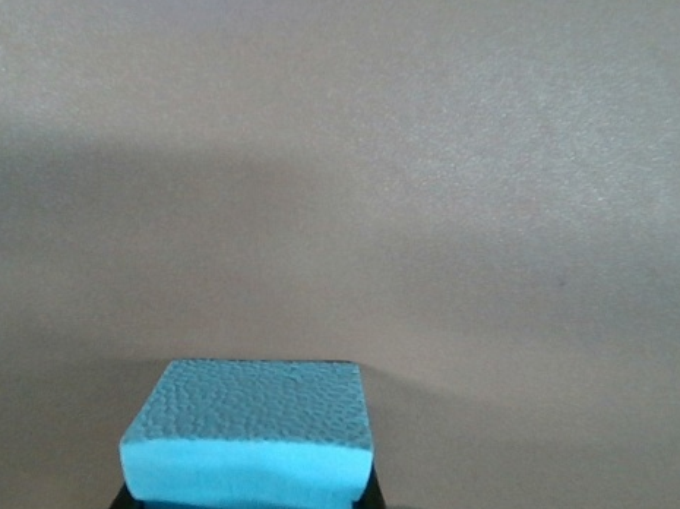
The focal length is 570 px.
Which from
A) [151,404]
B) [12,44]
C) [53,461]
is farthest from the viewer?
[53,461]

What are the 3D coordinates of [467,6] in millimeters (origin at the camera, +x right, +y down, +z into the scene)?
(36, -71, 168)

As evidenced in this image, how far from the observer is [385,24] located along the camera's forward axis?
0.17 meters

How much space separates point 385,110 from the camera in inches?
6.70

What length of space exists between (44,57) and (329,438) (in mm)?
135

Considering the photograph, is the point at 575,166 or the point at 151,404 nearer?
the point at 151,404

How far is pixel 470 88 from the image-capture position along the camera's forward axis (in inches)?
6.74

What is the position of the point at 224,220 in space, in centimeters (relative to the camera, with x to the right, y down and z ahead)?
(-3.6, -1.0, 17.2)

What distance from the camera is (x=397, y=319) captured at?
181 mm

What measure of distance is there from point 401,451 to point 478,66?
0.12m

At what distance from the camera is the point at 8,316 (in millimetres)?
171

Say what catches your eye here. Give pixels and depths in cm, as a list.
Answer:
- light blue block (249, 427): 12.9 cm

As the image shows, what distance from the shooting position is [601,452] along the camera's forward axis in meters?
0.19

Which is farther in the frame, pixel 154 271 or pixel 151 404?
pixel 154 271

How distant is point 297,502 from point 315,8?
0.13m

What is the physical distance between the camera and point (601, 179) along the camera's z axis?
17.9 cm

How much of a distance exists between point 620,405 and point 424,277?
79 millimetres

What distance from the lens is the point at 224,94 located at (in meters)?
0.17
